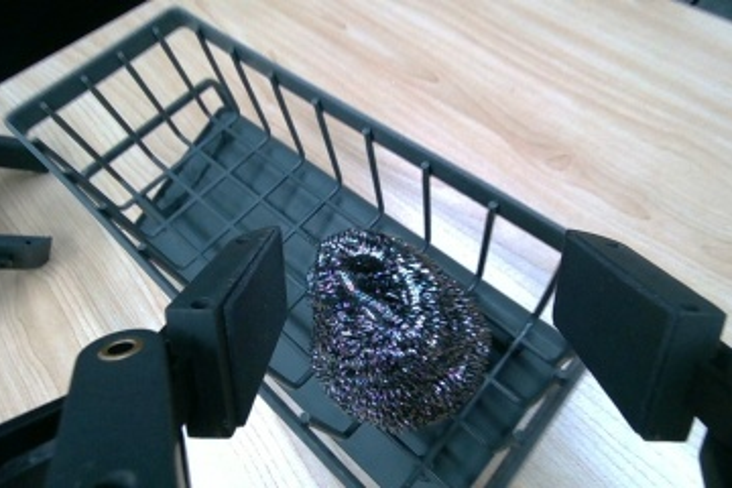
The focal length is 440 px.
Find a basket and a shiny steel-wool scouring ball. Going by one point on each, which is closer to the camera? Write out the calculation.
Basket: pixel (228, 153), depth: about 24.7 cm
Shiny steel-wool scouring ball: pixel (403, 334), depth: about 12.2 cm
Comparison: 12.2 < 24.7
Answer: shiny steel-wool scouring ball
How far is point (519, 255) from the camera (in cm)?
23.8
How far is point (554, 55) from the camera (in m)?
0.31
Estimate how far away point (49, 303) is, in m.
0.26
